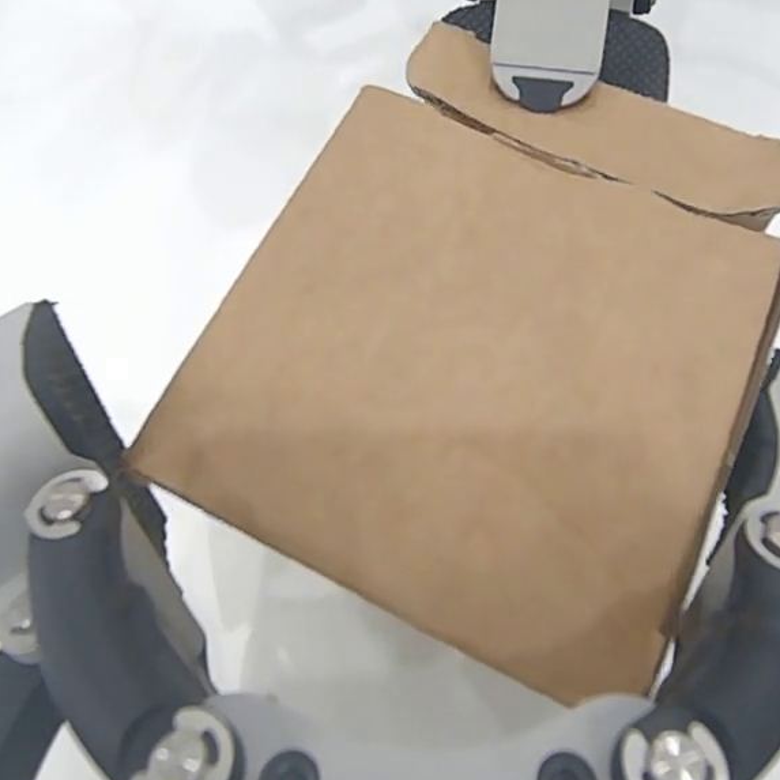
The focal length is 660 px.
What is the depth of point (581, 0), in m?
0.11
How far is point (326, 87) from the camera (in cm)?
22.5
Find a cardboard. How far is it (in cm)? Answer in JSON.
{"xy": [479, 376], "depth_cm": 10.1}
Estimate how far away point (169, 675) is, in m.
0.07
